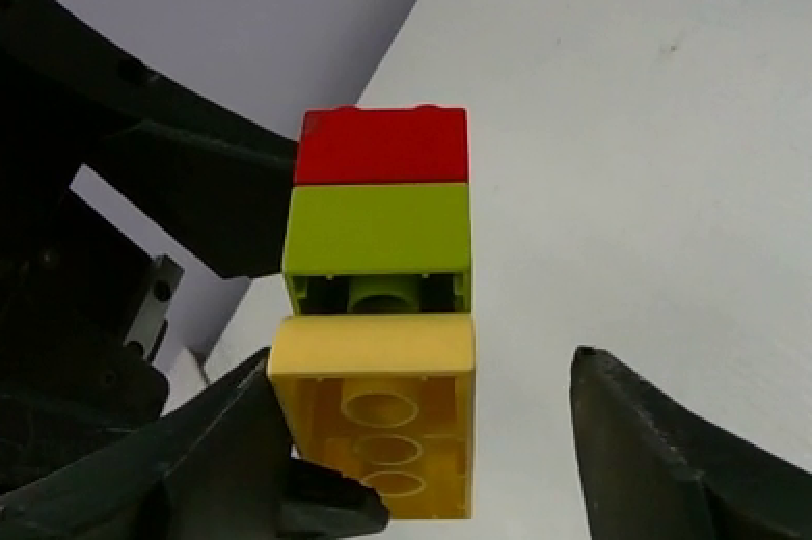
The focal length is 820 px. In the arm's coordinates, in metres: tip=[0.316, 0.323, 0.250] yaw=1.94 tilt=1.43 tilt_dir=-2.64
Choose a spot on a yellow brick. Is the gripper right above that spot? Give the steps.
Yellow brick: at (376, 420)
Going straight down, the gripper lands at: (431, 364)
Gap right in the picture ≈ 0.000 m
Gap up in the picture ≈ -0.013 m
Picture right, in the arm's axes = (cos(yaw), sin(yaw)) = (cos(1.94), sin(1.94)) = (-0.361, 0.933)
Picture up, in the arm's axes = (-sin(yaw), cos(yaw)) = (-0.933, -0.361)
Move = gap right · picture right + gap up · picture up = 0.000 · (-0.361, 0.933) + (-0.013) · (-0.933, -0.361) = (0.012, 0.005) m
Target = tip + move = (0.316, 0.323) + (0.012, 0.005) = (0.328, 0.328) m
Length of the move = √(0.012² + 0.005²) = 0.013 m
Lined up (within 0.02 m)? 0.013 < 0.02, so yes
